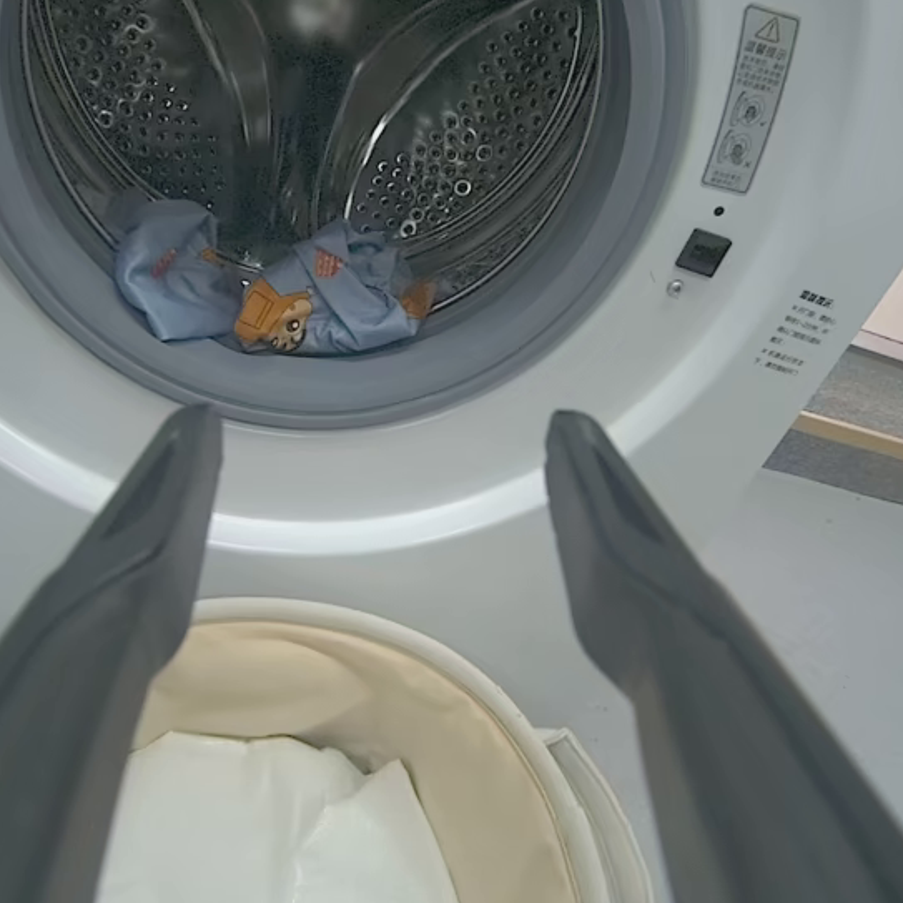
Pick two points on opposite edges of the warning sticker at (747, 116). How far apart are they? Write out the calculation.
Actual span ~ 8.2 cm
Opposite edges: (728, 192), (775, 11)
Apparent span = sqrt((775 - 728)**2 + (192 - 11)**2) = 187 px
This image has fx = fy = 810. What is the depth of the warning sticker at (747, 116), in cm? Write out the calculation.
Depth = focal length * actual span / apparent span = 810 * 8.2 / 187 = 35.5 cm
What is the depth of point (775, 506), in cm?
116.8
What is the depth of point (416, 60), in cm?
68.4
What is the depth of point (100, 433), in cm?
44.2
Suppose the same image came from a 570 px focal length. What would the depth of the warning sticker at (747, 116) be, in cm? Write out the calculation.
Depth = focal length * actual span / apparent span = 570 * 8.2 / 187 = 25.0 cm
